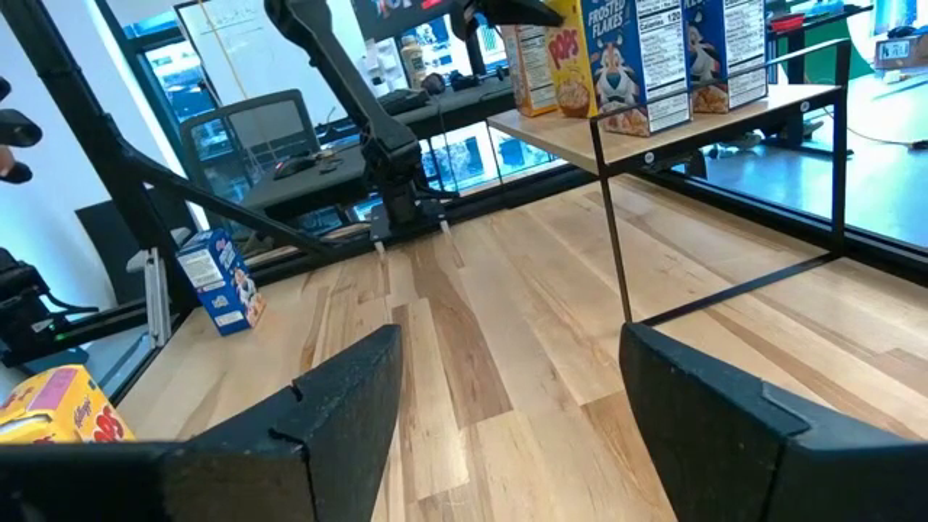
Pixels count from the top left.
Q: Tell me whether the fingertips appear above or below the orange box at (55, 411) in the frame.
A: Above
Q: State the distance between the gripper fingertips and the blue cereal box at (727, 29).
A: Approx. 0.349 m
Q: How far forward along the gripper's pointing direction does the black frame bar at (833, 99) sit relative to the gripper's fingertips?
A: Approx. 0.279 m
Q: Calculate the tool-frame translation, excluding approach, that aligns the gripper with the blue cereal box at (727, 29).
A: 0.175 m right and 0.095 m up
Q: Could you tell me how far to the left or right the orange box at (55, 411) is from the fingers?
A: 0.257 m left
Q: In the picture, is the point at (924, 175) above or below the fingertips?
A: Above
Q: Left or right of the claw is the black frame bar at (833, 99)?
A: Right
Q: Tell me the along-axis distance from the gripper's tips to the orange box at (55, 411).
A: Approx. 0.130 m
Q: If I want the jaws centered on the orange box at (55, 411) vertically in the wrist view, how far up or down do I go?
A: 0.123 m down
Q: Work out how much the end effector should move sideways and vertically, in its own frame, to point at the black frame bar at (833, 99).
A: 0.260 m right and 0.047 m up
